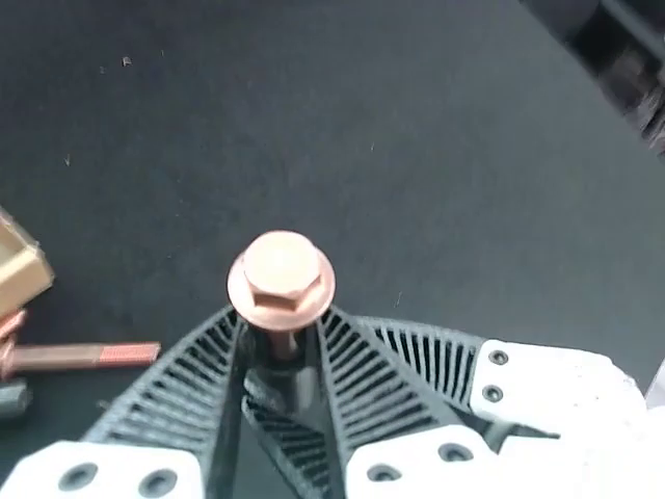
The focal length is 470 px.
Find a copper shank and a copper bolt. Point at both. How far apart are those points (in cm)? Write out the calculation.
Copper shank: pixel (78, 357), depth: about 25.5 cm
Copper bolt: pixel (282, 279), depth: about 10.4 cm
Offset across the image: about 13.7 cm
Depth offset = 25.5 - 10.4 = 15.1 cm
Straight-line distance = sqrt(offset across the image^2 + depth offset^2) = sqrt(13.7^2 + 15.1^2) = 20.4 cm
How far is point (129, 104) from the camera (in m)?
0.35
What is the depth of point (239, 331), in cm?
11.6
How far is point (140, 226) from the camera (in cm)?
30.5
